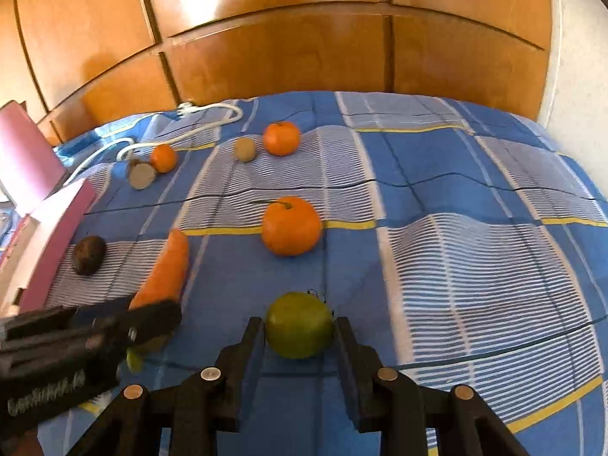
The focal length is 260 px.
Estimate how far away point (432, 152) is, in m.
0.23
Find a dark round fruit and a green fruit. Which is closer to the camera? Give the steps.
Dark round fruit: pixel (89, 251), depth ≈ 18.2 cm
Green fruit: pixel (297, 321), depth ≈ 11.2 cm
Comparison: 11.2 < 18.2
Closer to the camera: green fruit
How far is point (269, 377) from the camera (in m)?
0.12
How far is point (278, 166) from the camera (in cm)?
24.7
